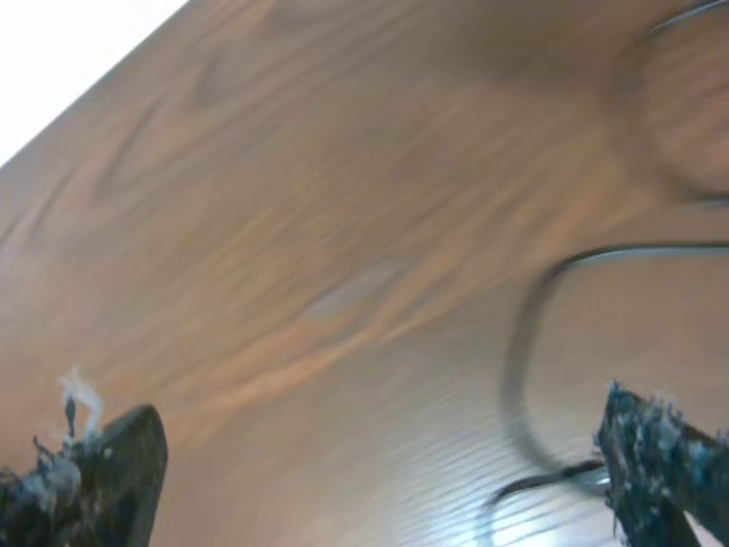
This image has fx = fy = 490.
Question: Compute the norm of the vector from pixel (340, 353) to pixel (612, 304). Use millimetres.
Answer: approximately 185 millimeters

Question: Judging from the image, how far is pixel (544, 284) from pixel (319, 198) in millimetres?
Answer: approximately 175 millimeters

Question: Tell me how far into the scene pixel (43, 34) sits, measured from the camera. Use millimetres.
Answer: approximately 406 millimeters

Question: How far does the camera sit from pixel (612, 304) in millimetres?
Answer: approximately 298 millimeters

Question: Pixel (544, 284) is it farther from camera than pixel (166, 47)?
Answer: no

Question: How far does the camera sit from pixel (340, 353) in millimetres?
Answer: approximately 364 millimeters

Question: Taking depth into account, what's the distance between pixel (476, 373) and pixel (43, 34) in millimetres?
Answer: approximately 438 millimeters

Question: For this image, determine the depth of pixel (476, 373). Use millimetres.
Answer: approximately 327 millimeters

